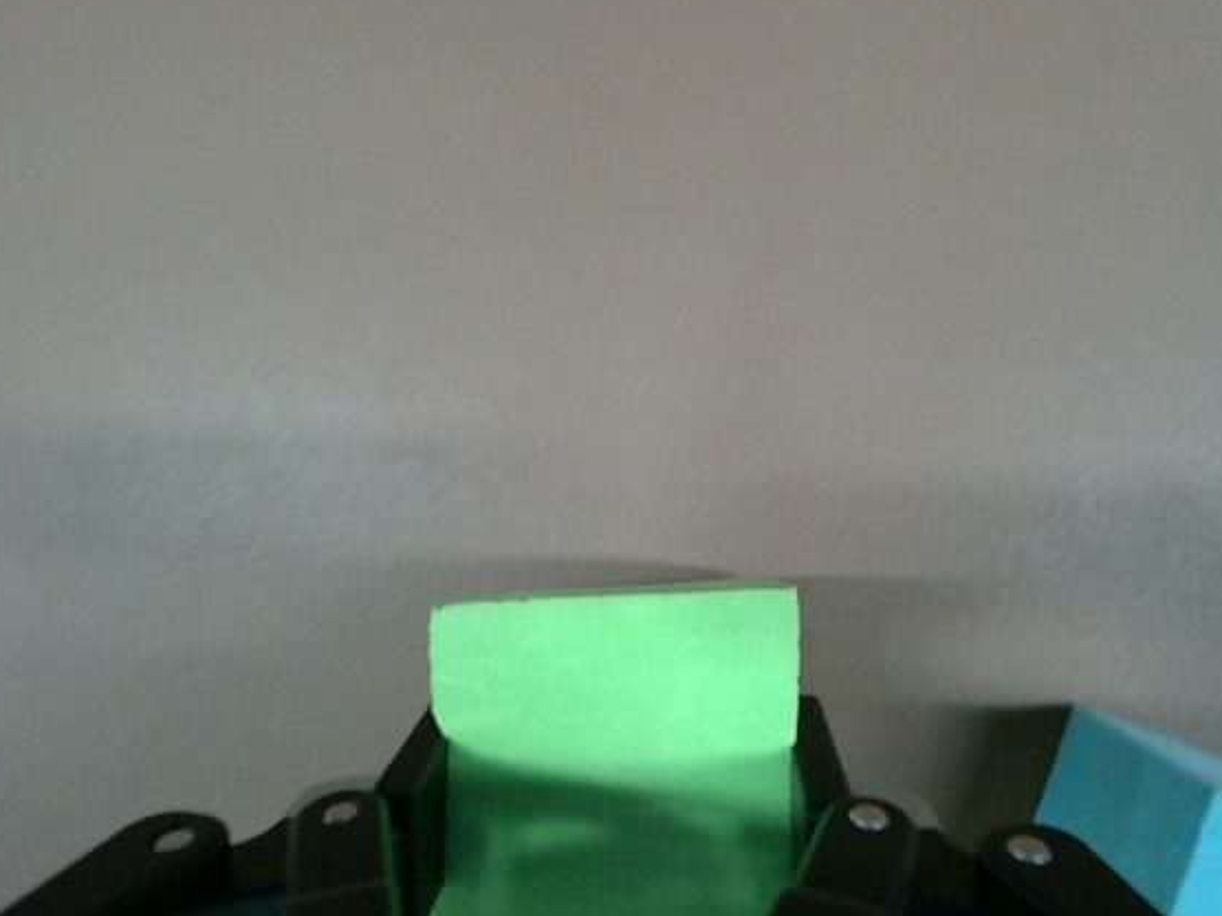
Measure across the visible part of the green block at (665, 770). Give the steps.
Physical size ≈ 5.4 cm
Opposite edges: (450, 770), (791, 770)
Apparent size = 791 - 450 = 341 px
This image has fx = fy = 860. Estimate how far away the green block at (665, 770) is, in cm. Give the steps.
Distance = focal length * physical size / apparent size = 860 * 5.4 / 341 = 13.6 cm
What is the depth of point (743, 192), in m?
0.216
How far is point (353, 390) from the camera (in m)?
0.219
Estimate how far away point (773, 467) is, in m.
0.210
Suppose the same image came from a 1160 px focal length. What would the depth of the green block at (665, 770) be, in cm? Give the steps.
Distance = focal length * physical size / apparent size = 1160 * 5.4 / 341 = 18.4 cm
